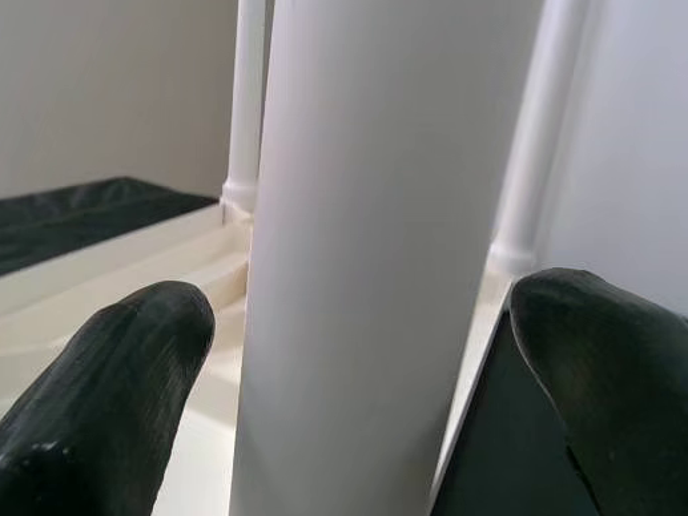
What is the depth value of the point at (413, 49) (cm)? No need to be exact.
Approx. 7 centimeters
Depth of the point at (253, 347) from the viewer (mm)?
Approx. 92 millimeters
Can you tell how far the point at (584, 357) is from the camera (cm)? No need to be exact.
Approx. 8 centimeters
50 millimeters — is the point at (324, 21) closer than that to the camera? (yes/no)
No
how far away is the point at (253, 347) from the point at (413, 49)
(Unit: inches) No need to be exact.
Approx. 2 inches
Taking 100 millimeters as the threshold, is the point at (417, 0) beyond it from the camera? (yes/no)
No
